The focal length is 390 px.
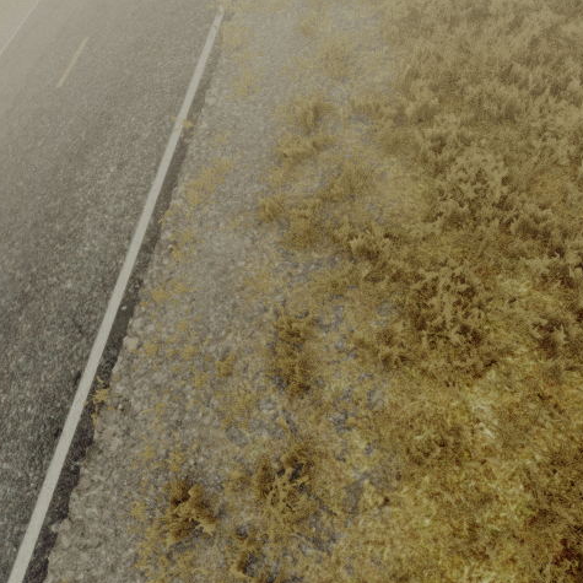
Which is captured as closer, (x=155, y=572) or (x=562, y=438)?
(x=562, y=438)

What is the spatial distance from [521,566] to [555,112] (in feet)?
16.5

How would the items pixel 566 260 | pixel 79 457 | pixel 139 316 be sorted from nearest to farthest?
1. pixel 566 260
2. pixel 79 457
3. pixel 139 316

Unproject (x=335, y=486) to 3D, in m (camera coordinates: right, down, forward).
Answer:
(0.43, 1.90, 3.96)

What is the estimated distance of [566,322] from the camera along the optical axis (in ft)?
12.8

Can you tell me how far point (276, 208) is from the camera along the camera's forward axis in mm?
5428

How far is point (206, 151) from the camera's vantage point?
259 inches

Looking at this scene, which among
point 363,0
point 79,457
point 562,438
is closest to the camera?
point 562,438

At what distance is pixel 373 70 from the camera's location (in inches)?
248

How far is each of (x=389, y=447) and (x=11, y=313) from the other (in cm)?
570

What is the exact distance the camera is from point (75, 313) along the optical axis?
5.60 m

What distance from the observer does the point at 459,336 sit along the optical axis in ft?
12.9

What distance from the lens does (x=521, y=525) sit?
358 cm

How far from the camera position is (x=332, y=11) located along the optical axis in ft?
23.8

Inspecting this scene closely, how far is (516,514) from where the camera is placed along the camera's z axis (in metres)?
3.62

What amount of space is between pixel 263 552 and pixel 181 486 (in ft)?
3.45

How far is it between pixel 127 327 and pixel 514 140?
5748mm

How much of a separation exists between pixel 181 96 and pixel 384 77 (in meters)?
3.74

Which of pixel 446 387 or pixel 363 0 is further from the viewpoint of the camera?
pixel 363 0

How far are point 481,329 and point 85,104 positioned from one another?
843cm

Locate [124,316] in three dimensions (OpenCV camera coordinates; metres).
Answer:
(-2.34, 0.33, 5.47)

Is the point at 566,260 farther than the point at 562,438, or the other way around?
the point at 566,260

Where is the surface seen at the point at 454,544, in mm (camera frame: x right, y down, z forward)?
(1439, 2226, 3626)
